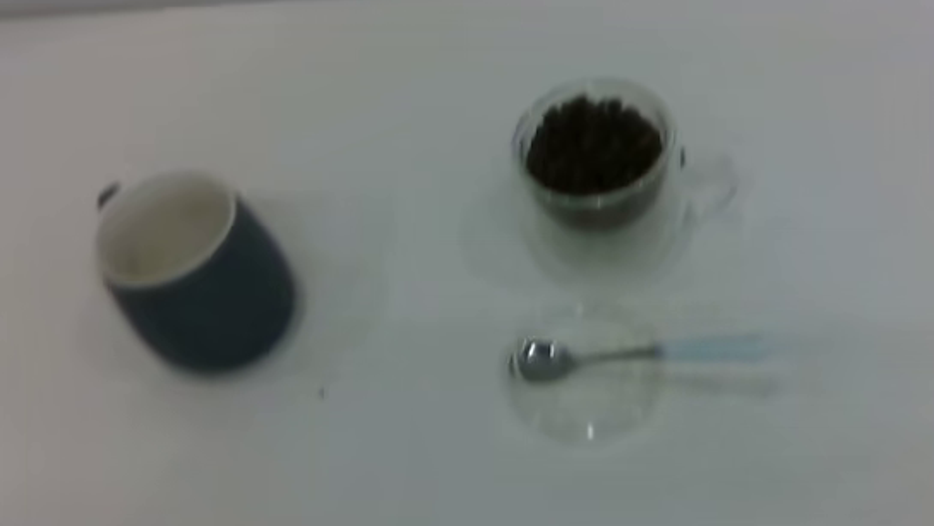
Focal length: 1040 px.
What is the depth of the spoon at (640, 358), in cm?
55.7
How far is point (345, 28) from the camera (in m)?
0.73
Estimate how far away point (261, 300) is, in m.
0.58
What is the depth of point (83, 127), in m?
0.72
